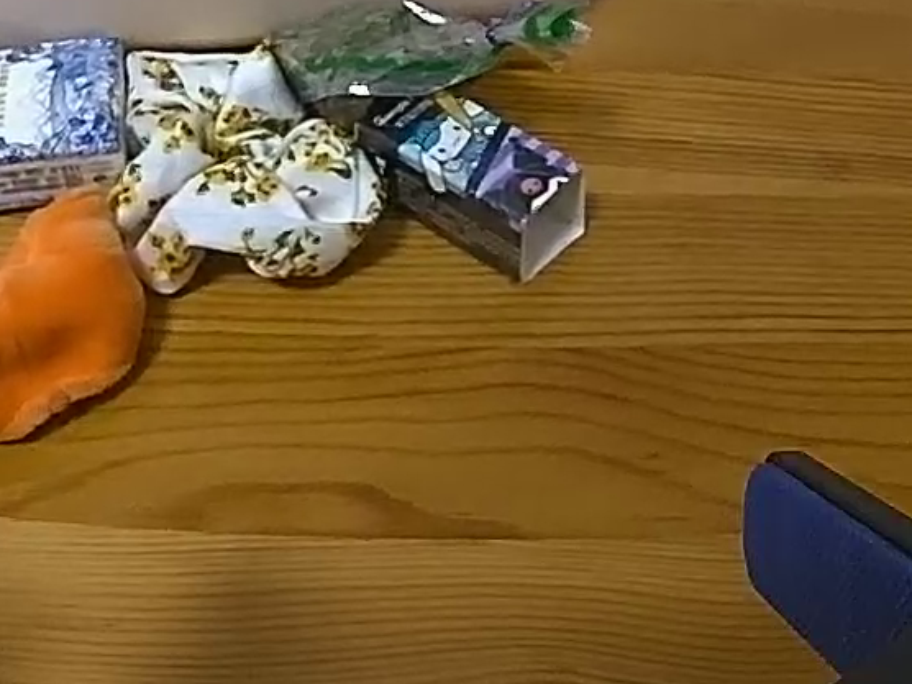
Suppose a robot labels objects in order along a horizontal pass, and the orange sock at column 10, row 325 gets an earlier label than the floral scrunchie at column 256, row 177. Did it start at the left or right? left
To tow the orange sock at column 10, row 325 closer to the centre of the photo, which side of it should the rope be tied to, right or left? right
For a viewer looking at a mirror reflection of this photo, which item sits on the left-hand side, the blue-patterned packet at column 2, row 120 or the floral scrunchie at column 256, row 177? the floral scrunchie
